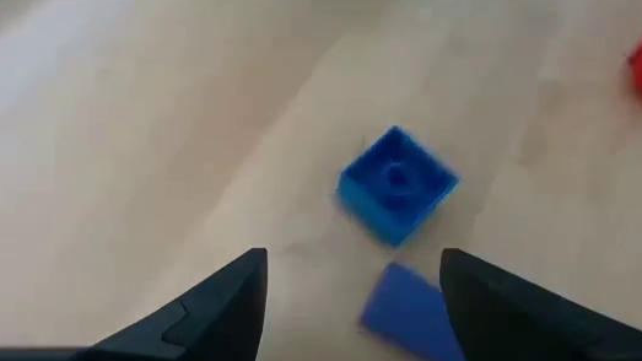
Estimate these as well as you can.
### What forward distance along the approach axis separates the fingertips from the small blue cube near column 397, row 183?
4.0cm in the pointing direction.

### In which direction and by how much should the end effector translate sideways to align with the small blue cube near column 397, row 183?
Best guess: 1.9cm right.

